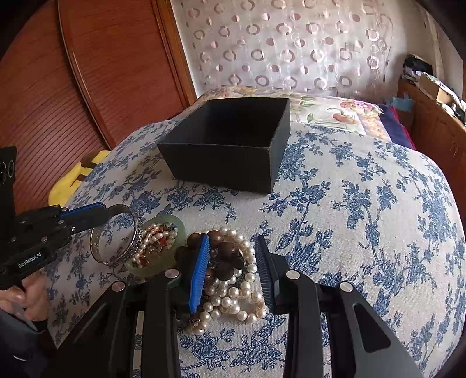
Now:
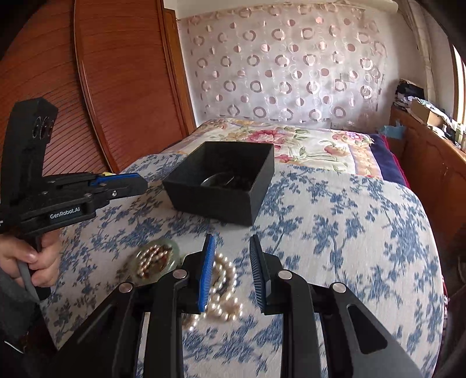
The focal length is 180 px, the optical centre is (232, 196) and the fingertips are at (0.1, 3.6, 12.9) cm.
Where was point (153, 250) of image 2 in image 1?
[151, 231]
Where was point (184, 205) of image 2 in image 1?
[185, 173]
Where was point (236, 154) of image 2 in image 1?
[247, 109]
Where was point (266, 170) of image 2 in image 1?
[283, 125]
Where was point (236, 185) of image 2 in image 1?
[251, 142]
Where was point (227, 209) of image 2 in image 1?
[238, 173]
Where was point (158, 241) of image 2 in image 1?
[157, 219]
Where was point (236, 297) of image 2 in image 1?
[257, 290]
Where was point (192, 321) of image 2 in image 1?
[202, 321]
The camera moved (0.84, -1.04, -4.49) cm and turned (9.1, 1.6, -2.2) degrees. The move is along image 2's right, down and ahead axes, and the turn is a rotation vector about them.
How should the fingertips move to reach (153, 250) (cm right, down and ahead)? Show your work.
In image 1: (151, 231)
Lens distortion: too large to triangulate
Estimated depth ≈ 19.6 cm
Right of the camera ≈ -9.5 cm
Down from the camera ≈ 6.6 cm
From the fingertips = (right, down, depth) − fingertips = (-9.5, 6.6, 19.6) − (0.1, 3.6, 12.9) = (-9.6, 3.0, 6.7) cm
Between the fingers? no
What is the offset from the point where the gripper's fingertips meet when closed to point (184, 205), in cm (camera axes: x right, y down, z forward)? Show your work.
In image 1: (185, 173)
Lens distortion: small
With the camera's turn undone = (185, 173) rotated by (-9.1, -1.6, 2.2) degrees = (180, 200)
Shift in y = 200 − 205 = -5 px, too small to triangulate
Estimated depth ≈ 25.0 cm
Right of the camera ≈ -6.8 cm
Down from the camera ≈ 1.4 cm
From the fingertips = (right, down, depth) − fingertips = (-6.8, 1.4, 25.0) − (0.1, 3.6, 12.9) = (-6.9, -2.2, 12.1) cm
Between the fingers? no
